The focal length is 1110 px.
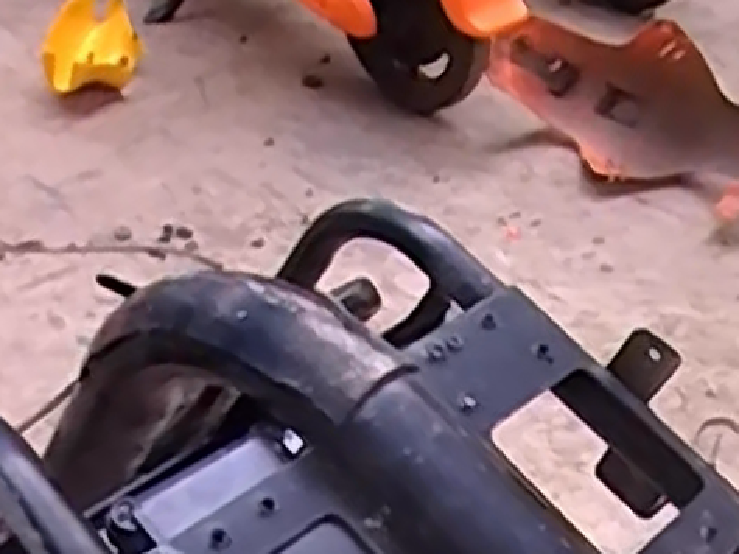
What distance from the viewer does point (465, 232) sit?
156.0 centimetres

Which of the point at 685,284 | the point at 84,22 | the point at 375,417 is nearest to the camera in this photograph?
the point at 375,417

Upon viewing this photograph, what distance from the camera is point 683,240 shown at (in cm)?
155.9

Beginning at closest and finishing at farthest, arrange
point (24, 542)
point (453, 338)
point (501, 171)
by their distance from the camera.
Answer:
point (24, 542), point (453, 338), point (501, 171)

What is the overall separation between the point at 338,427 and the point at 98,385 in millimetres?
143

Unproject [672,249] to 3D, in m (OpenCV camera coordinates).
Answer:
(0.412, -0.037, 1.543)

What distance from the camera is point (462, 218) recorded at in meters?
1.59

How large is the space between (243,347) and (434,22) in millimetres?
1451

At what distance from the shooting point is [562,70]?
1.82 m

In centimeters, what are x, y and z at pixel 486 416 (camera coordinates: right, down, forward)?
(4.0, 4.8, 38.4)

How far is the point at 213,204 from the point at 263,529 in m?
1.39

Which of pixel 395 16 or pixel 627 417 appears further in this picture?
pixel 395 16

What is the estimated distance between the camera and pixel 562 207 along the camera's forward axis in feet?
5.53

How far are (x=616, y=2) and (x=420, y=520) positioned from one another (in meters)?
2.11

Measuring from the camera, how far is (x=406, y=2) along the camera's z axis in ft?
5.67

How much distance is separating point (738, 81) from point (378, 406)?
1845 millimetres

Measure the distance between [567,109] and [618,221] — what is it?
29.4cm

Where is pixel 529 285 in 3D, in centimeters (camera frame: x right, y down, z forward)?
(20.6, 1.1, 144.9)

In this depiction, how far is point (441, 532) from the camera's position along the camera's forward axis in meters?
0.33

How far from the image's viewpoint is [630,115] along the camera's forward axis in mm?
1826

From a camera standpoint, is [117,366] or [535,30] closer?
[117,366]

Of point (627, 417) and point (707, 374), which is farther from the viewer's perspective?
point (707, 374)

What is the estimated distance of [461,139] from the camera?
5.849ft
